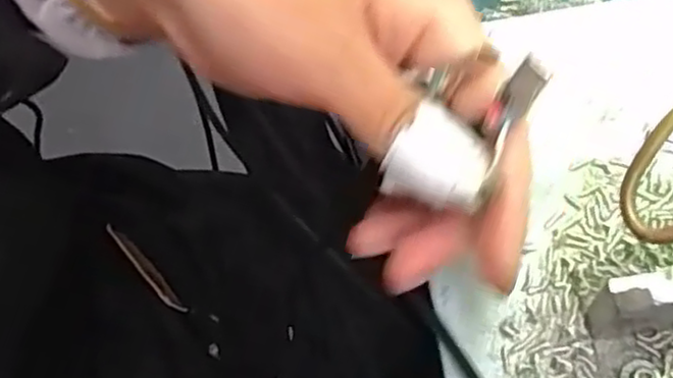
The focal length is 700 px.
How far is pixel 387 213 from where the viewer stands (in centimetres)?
20.5

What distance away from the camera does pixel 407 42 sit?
177 millimetres

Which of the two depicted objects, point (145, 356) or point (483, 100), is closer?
point (483, 100)

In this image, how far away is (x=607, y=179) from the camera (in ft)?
0.749

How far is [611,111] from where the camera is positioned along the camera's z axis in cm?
24.0

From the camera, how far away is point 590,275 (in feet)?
0.705

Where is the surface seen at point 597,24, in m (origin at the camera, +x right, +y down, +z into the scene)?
(0.097, -0.062, 0.256)

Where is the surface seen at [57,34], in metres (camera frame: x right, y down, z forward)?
(-0.089, -0.050, 0.246)

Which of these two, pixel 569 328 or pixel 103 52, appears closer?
pixel 569 328

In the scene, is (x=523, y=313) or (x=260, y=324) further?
(x=260, y=324)

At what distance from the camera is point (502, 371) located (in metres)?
0.211

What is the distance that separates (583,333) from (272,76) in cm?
12.2

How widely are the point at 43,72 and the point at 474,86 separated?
0.474ft

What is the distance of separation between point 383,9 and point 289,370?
0.299 m

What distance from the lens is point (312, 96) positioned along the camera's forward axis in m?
0.180

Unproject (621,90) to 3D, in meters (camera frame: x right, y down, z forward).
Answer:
(0.102, -0.036, 0.242)

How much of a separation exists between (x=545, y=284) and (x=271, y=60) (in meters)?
0.111

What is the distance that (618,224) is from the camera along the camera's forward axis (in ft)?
0.723

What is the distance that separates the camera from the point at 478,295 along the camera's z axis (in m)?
0.221

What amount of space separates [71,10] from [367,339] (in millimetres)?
263

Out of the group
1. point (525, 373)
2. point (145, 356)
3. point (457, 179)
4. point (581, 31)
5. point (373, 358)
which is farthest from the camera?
point (373, 358)

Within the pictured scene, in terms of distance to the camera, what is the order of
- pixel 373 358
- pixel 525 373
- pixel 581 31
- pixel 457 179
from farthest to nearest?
1. pixel 373 358
2. pixel 581 31
3. pixel 525 373
4. pixel 457 179
